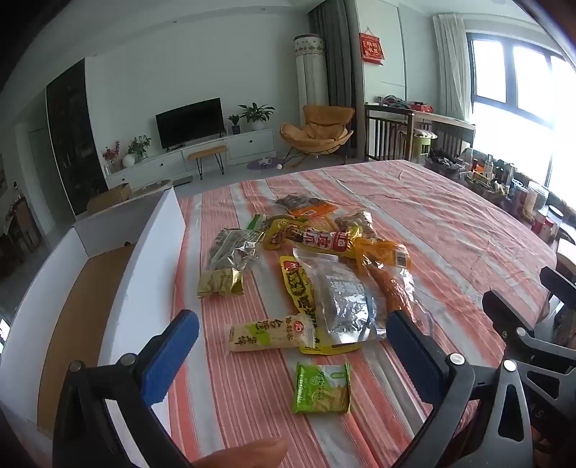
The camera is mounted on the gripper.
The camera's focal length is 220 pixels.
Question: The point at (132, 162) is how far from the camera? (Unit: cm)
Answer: 219 cm.

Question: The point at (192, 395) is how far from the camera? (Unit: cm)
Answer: 18 cm.

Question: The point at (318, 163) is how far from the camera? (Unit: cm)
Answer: 231 cm.

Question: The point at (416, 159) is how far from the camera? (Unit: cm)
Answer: 178 cm.

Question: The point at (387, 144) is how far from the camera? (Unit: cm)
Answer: 203 cm.

